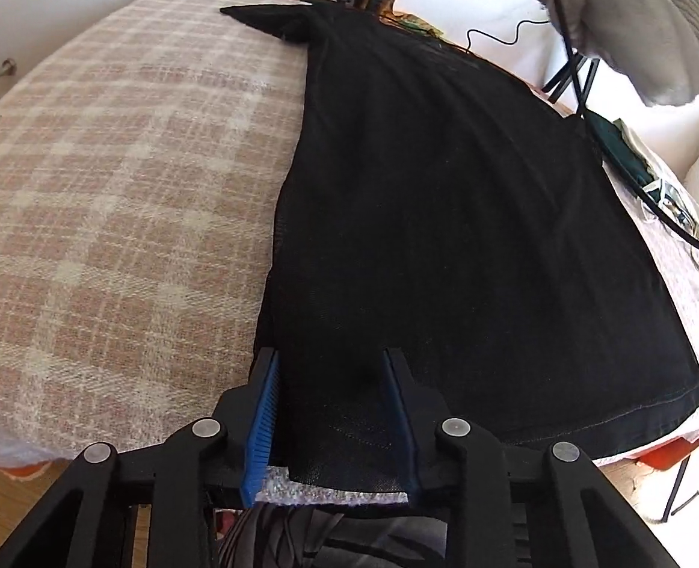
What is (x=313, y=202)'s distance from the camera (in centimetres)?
16.9

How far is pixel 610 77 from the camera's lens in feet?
1.789

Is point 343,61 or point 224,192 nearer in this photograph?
point 224,192

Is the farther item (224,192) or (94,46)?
(94,46)

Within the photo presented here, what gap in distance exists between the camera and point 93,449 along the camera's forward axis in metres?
0.062

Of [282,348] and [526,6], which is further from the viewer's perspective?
[526,6]

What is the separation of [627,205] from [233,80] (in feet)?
1.577

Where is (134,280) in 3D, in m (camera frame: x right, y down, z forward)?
(-0.084, -0.001, 0.128)

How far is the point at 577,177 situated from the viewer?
12.56 inches

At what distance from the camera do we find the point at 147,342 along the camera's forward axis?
0.117m

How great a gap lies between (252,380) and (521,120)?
0.395 meters

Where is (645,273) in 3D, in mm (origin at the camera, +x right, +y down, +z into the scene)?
(285, -5, 270)

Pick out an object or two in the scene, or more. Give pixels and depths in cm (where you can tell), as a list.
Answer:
- sheer black mesh T-shirt [447, 236]
- pink checked blanket [86, 200]: 13.8 cm

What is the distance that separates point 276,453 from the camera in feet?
0.359

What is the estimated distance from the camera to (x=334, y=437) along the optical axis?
11.4cm

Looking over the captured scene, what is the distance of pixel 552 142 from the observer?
1.155ft

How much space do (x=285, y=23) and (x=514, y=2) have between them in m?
0.447

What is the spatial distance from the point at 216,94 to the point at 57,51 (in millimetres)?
184
